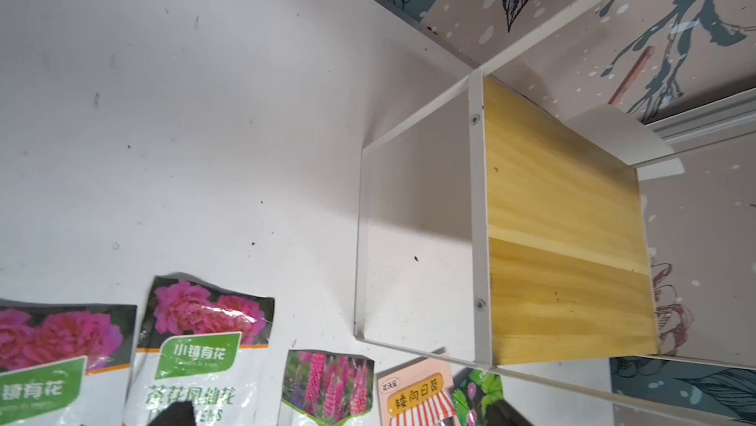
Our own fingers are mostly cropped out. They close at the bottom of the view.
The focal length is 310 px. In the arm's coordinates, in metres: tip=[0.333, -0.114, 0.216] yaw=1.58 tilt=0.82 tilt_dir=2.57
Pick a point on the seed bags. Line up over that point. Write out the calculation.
Seed bags: at (198, 349)
Spot straight below the gripper: (220, 341)
Gap right in the image ≈ -0.016 m
Gap up in the image ≈ -0.005 m
Image right, in the arm's axes = (cos(yaw), sin(yaw)) = (cos(1.58), sin(1.58)) = (-0.009, 1.000)
Image up, in the arm's axes = (-sin(yaw), cos(yaw)) = (-1.000, -0.009)
Move = gap right * image right + gap up * image up = -0.016 * (-0.009, 1.000) + (-0.005) * (-1.000, -0.009) = (0.005, -0.016) m
Goal = tip + move = (0.333, -0.114) + (0.005, -0.016) = (0.338, -0.130) m
Length of the move = sqrt(0.005^2 + (-0.016)^2) = 0.017 m
Lined up before the move (within 0.02 m)? 0.017 < 0.02, so yes
